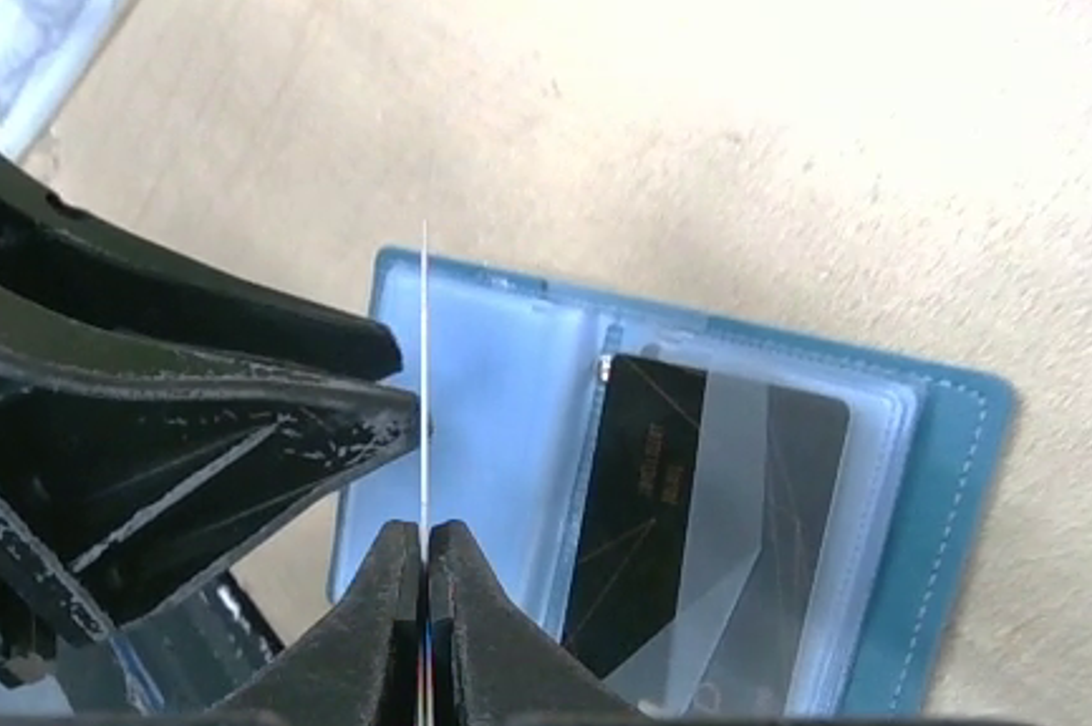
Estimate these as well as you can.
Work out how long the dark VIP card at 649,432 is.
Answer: The maximum extent of the dark VIP card at 649,432 is roughly 6.5 centimeters.
